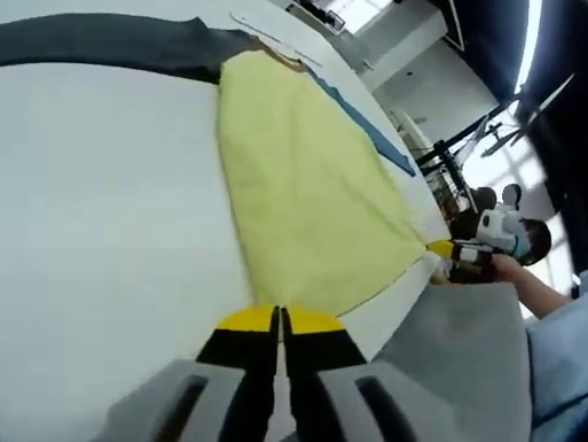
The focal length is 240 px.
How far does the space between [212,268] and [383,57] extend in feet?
14.50

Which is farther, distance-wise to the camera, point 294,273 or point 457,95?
point 457,95

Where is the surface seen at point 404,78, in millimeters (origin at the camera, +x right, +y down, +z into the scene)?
(2397, -2940, 4086)

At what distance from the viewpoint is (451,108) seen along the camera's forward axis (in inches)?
143.83

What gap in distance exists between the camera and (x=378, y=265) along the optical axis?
0.841 ft

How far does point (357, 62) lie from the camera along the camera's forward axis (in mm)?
2406

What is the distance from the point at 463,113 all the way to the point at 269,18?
15.722ft

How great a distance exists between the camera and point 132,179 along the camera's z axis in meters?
0.12

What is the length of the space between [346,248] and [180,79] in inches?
8.77

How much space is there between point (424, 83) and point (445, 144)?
4.32 m

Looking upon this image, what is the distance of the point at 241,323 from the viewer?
9.9cm

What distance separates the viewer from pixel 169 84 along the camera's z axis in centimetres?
16.3

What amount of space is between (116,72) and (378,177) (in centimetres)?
38.0

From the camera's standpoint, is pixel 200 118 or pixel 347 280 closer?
pixel 200 118

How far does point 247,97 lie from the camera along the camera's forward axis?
0.724 ft

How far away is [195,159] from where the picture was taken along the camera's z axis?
15.4 centimetres

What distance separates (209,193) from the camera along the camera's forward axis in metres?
0.15

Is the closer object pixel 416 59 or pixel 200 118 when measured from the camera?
pixel 200 118

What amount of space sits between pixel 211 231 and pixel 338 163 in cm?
20.2

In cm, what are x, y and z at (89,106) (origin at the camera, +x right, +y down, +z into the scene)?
(-13.6, -7.5, 10.4)

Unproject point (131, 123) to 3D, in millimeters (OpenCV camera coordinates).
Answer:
(-109, -64, 125)

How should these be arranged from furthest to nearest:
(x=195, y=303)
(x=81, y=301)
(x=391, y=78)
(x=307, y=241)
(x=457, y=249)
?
(x=391, y=78), (x=457, y=249), (x=307, y=241), (x=195, y=303), (x=81, y=301)

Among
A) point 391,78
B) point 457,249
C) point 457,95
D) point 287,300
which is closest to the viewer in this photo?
point 287,300
